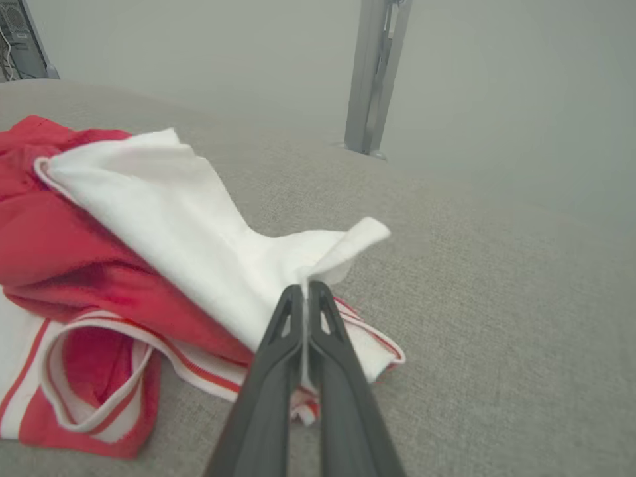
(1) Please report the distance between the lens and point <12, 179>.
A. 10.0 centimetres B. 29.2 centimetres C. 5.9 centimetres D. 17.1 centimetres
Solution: D.
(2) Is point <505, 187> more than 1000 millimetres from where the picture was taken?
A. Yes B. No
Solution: B.
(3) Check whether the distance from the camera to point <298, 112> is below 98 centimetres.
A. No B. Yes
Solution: B.
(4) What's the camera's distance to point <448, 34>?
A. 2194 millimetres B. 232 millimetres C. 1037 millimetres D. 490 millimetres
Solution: D.
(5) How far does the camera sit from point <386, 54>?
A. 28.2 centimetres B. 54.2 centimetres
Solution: B.
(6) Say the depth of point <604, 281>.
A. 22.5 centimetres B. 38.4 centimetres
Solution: A.
